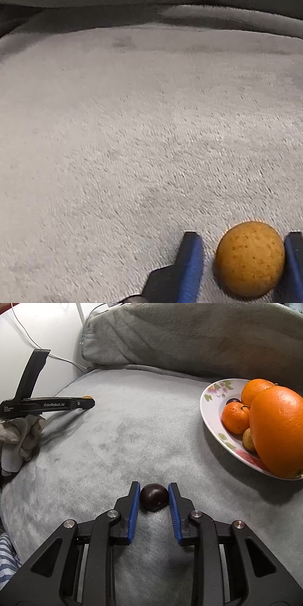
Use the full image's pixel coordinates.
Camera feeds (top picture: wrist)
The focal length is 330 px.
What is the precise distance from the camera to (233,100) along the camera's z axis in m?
0.169

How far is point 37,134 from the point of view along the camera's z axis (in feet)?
0.544

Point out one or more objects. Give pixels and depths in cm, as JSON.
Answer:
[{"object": "small tan fruit", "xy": [250, 266], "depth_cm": 9.9}]

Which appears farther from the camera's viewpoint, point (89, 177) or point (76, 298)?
point (89, 177)

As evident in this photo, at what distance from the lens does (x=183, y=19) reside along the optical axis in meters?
0.218

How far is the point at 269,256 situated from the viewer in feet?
0.326

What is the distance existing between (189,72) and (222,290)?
122 millimetres

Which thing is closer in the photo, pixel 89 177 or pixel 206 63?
pixel 89 177

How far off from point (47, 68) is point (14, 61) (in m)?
0.031

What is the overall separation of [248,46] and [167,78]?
0.060 metres

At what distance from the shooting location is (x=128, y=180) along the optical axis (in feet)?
0.472

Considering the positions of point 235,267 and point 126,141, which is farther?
point 126,141

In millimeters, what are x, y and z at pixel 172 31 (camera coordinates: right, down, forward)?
(11, -80, 214)

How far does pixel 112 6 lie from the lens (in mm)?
217

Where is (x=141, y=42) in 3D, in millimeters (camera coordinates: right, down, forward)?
(-9, -70, 208)

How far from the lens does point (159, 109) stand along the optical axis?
0.554 feet

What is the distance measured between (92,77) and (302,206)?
133 millimetres

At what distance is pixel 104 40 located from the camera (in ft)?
0.696
